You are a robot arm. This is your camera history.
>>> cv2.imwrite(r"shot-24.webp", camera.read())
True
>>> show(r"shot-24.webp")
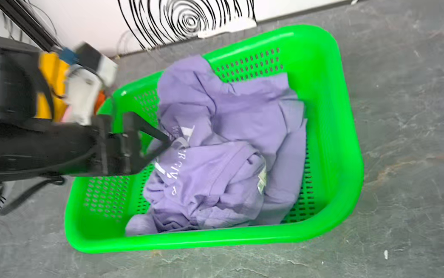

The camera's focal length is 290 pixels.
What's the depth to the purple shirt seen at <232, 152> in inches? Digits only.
14.8
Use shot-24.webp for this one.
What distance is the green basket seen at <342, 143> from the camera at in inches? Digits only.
11.0
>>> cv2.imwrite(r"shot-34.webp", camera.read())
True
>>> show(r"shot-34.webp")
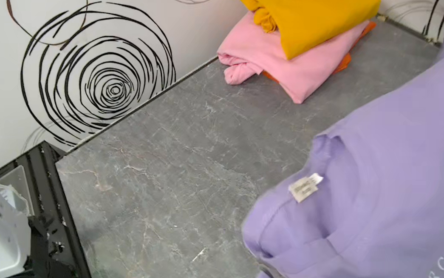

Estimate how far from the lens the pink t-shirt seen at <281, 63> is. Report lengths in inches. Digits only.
20.7
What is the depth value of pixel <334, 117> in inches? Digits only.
20.0
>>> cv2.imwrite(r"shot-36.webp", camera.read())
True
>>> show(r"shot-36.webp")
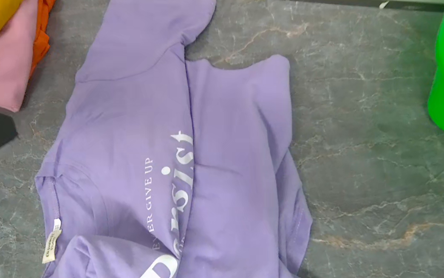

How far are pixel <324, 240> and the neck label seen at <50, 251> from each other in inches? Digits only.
12.7
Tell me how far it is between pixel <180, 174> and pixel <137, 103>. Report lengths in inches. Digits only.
5.6
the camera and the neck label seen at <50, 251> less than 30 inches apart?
Yep.
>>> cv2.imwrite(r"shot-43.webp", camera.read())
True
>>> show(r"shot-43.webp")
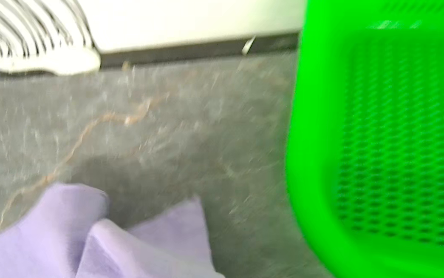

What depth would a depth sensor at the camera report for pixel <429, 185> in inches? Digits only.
9.1
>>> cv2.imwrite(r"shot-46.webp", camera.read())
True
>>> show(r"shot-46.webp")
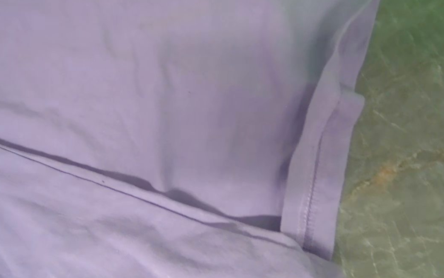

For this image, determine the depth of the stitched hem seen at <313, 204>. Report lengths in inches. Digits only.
8.4
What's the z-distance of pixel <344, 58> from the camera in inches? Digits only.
9.2
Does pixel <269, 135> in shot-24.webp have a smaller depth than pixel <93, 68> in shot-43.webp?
Nope.
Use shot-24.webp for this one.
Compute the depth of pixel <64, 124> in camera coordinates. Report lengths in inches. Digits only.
11.9
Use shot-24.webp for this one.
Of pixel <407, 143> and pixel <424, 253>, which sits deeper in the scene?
pixel <407, 143>
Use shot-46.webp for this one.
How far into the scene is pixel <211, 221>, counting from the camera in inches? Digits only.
8.3
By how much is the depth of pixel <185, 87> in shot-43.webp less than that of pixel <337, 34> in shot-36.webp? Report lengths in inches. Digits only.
5.5
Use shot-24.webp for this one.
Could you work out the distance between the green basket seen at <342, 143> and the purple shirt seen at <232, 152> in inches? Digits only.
5.5
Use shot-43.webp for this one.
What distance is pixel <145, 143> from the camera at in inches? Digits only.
10.9
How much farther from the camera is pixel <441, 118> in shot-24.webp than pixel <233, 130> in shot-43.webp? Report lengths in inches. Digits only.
3.3
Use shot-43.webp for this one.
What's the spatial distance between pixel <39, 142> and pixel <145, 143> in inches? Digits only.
4.7
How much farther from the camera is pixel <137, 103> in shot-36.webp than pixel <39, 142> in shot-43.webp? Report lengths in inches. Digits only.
5.0
